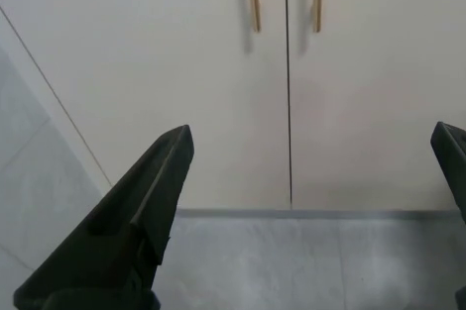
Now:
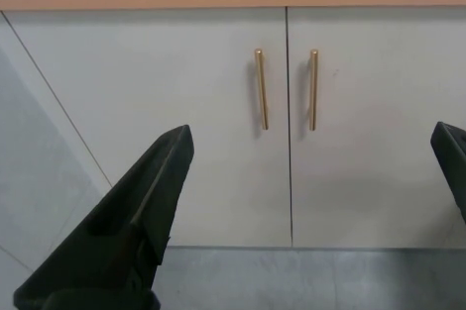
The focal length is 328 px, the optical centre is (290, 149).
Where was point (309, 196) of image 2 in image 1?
[312, 138]
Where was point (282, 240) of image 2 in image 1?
[279, 200]
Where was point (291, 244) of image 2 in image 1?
[289, 205]
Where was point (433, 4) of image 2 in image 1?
out of view
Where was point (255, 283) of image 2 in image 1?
[249, 253]
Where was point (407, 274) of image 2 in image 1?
[423, 243]
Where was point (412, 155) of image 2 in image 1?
[438, 78]
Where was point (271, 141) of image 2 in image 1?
[265, 54]
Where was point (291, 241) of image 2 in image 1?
[290, 202]
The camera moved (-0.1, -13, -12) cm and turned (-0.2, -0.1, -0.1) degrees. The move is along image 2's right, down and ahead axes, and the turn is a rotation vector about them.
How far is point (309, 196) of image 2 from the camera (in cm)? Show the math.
In image 1: (312, 138)
Lens distortion: small
With the camera's turn undone = (312, 138) rotated by (0.2, 0.1, 0.1) degrees = (313, 137)
Parallax in y = 137 - 196 = -59 px
Pixels from centre = 137 - 149 = -12 px
Depth = (focal length × move down - pixels from centre × move ahead) / parallax = (328 × (-13) - (-12) × (-12)) / (-59) = (-4264 - 144) / (-59) = -4408 / (-59) = 74.7 cm
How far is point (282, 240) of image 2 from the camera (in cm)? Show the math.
In image 1: (279, 200)
Lens distortion: small
With the camera's turn undone = (279, 200) rotated by (0.2, 0.1, 0.1) degrees = (279, 199)
Parallax in y = 199 - 240 = -41 px
Pixels from centre = 199 - 149 = 50 px
Depth = (focal length × move down - pixels from centre × move ahead) / parallax = (328 × (-13) - 50 × (-12)) / (-41) = (-4264 - (-600)) / (-41) = -3664 / (-41) = 89.4 cm
